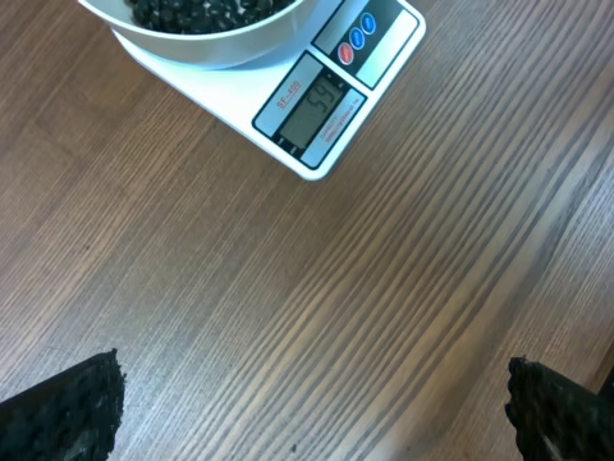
**Tell me the along-axis distance from the gripper's tips to the scale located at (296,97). Tell me briefly.**
22.7 cm.

**Please say whether the scale lies to the right of the robot's hand. True or false?**
false

**how far in front of the tool tip is the bowl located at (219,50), along the approach
Tell me briefly.**
Roughly 16.7 cm ahead of the tips.

**Estimate how far the bowl sits to the left or right of the gripper tips. Tell me briefly.**
5.6 cm left to line up with the bowl.

**To aim straight at the scale, how far up or down in the tool frame should the gripper travel? Tell me briefly.**
I'd say 2.9 cm up.

